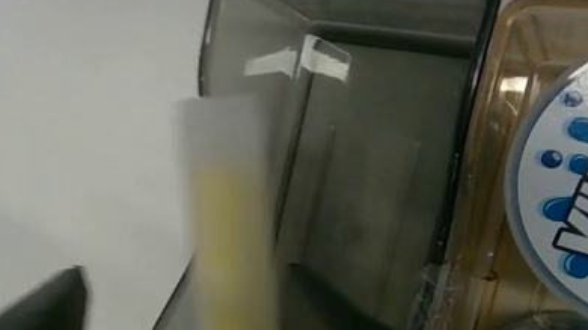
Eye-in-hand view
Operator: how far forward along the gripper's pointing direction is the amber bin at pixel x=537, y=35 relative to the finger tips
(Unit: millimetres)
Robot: 35 millimetres
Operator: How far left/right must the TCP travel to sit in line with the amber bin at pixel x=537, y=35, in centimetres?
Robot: 8.1 centimetres to the right
